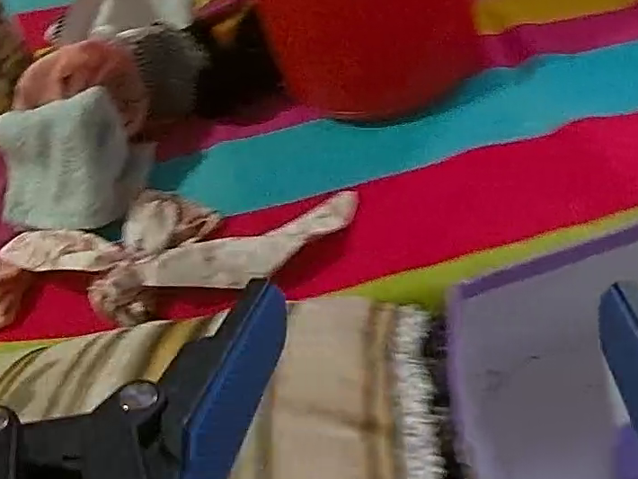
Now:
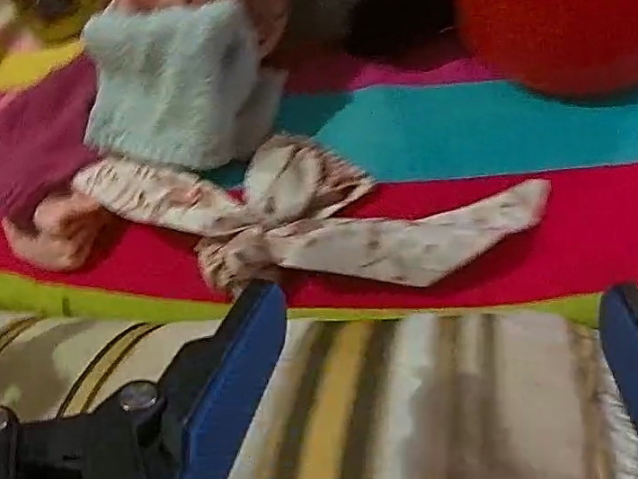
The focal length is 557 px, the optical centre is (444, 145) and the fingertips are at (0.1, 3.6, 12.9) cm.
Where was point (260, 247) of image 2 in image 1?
[130, 275]
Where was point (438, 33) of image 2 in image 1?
[273, 89]
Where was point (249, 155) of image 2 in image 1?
[125, 212]
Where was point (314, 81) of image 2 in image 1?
[177, 147]
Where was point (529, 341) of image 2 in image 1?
[321, 317]
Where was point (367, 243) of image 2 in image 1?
[204, 258]
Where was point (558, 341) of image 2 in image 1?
[350, 313]
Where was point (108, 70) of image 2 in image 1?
[14, 161]
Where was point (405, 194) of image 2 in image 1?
[246, 221]
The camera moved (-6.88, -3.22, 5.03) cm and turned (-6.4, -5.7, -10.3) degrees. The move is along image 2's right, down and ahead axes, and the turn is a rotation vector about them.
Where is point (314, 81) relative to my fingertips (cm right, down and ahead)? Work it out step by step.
Match in image 1: (177, 147)
Lens distortion: too large to triangulate
Depth by eye ≈ 32.9 cm
Right of the camera ≈ -7.8 cm
Down from the camera ≈ -3.9 cm
Offset = (right, down, depth) - fingertips = (-7.8, -3.9, 32.9) - (0.1, 3.6, 12.9) = (-7.9, -7.5, 20.0) cm
Would the fingertips close on that exact spot? no
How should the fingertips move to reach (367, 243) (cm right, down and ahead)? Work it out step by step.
Match in image 1: (204, 258)
Lens distortion: too large to triangulate
Depth by eye ≈ 22.6 cm
Right of the camera = (x - centre x) × depth / focal length = (367 - 444) × 22.6 / 557 = -3.1 cm
Down from the camera = (y - centre y) × depth / focal length = (243 - 145) × 22.6 / 557 = 4.0 cm
Offset = (right, down, depth) - fingertips = (-3.1, 4.0, 22.6) - (0.1, 3.6, 12.9) = (-3.2, 0.4, 9.7) cm
Would the fingertips close on that exact spot? no
